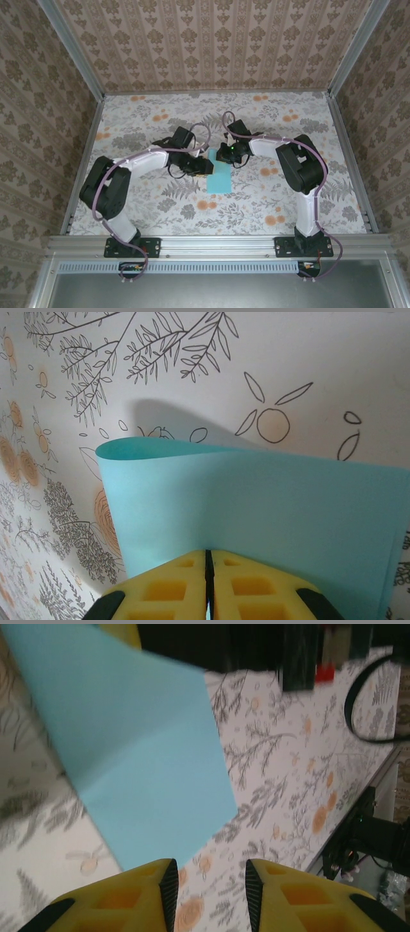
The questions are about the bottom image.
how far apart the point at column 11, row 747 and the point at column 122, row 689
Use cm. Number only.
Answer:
6
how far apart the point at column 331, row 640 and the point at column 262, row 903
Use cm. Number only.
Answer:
7
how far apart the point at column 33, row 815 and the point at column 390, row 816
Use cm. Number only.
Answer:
78
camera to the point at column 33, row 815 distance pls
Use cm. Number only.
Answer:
11
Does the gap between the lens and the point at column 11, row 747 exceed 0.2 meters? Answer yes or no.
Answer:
no
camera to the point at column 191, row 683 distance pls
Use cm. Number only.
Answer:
15
